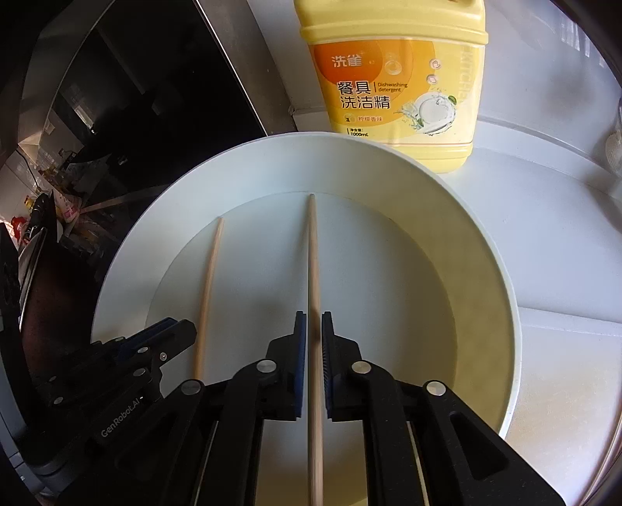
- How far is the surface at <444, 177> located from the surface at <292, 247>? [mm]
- ~168 millimetres
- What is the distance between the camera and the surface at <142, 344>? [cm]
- ~10.4 centimetres
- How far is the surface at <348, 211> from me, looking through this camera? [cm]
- ~18.2 centimetres
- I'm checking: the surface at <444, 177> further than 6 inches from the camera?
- yes
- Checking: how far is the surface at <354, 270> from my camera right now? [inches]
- ~6.4 inches
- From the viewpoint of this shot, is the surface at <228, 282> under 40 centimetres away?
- yes
